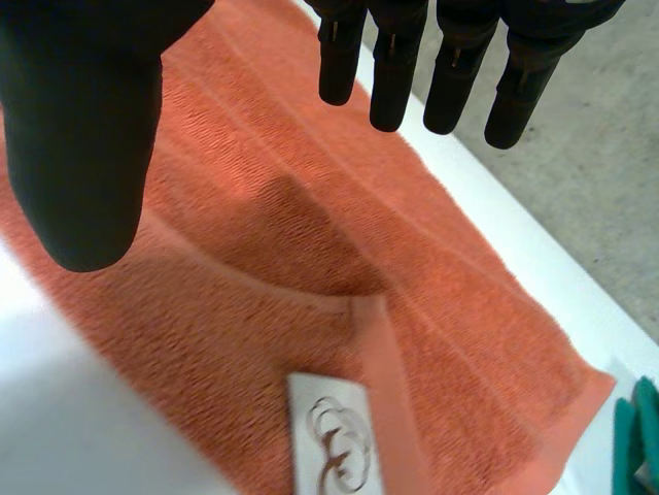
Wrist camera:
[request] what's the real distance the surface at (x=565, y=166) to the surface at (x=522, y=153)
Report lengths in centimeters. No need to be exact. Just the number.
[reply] 6
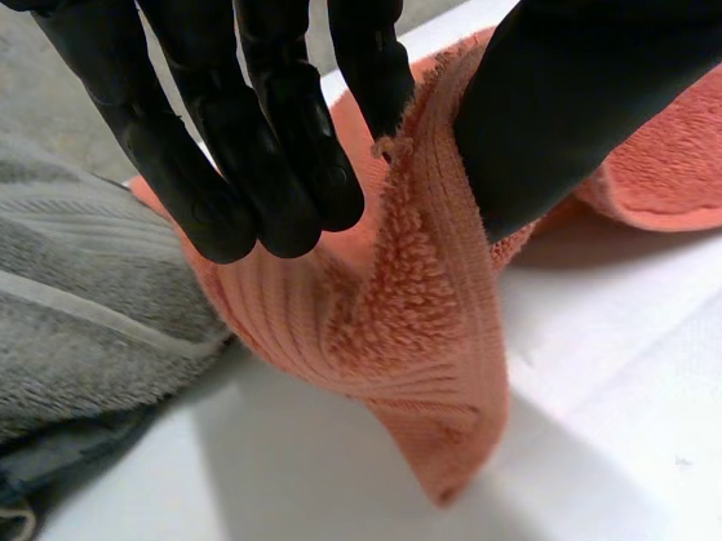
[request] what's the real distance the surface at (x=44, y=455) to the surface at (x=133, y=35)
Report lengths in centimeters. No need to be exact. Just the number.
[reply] 15
